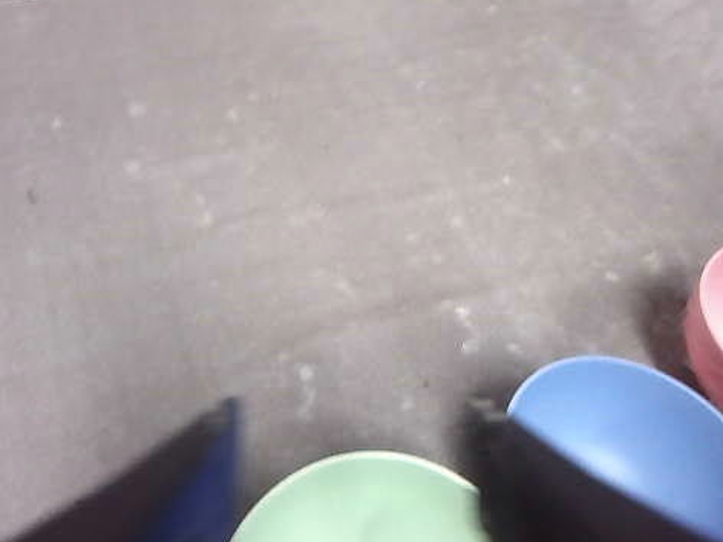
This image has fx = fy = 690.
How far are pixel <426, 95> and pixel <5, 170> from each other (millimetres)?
376mm
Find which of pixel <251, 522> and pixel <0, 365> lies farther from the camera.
pixel <0, 365>
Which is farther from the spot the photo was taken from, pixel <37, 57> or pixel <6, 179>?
pixel <37, 57>
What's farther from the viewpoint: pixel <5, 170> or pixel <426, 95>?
pixel <426, 95>
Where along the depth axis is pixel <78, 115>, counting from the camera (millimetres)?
606mm
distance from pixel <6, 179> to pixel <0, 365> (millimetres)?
175mm
